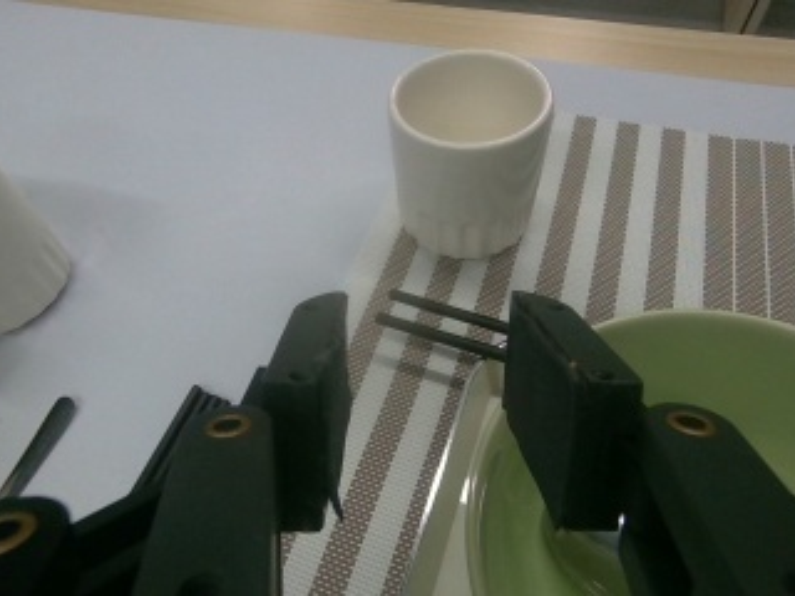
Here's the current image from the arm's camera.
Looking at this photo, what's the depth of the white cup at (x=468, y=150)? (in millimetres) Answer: 192 millimetres
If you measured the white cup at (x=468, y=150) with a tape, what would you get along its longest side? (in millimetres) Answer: 87 millimetres
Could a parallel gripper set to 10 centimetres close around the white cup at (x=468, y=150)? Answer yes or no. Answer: yes
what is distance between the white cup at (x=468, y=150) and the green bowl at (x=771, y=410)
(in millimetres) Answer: 123 millimetres
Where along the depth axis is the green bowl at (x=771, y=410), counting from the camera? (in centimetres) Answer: 15.3 centimetres
